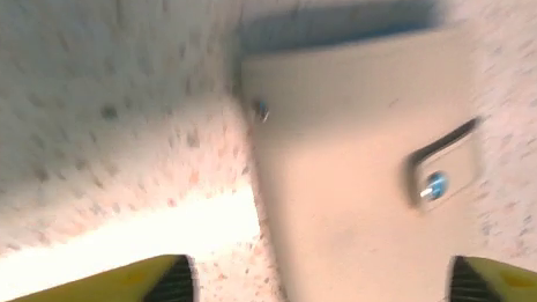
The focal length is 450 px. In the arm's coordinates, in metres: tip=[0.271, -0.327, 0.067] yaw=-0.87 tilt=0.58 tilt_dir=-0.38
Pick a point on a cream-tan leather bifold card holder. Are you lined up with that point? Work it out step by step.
Cream-tan leather bifold card holder: at (365, 123)
Where the gripper would land: (231, 190)
Gap right in the image ≈ 0.037 m
Gap up in the image ≈ 0.021 m
Image right, in the arm's axes = (cos(yaw), sin(yaw)) = (cos(-0.87), sin(-0.87)) = (0.645, -0.764)
Image up, in the arm's axes = (-sin(yaw), cos(yaw)) = (0.764, 0.645)
Move = gap right × image right + gap up × image up = 0.037 × (0.645, -0.764) + 0.021 × (0.764, 0.645) = (0.040, -0.015) m
Goal = tip + move = (0.271, -0.327) + (0.040, -0.015) = (0.311, -0.342) m
Length of the move = √(0.040² + (-0.015)²) = 0.043 m
Lined up (within 0.02 m)? 0.043 ≥ 0.02, so no
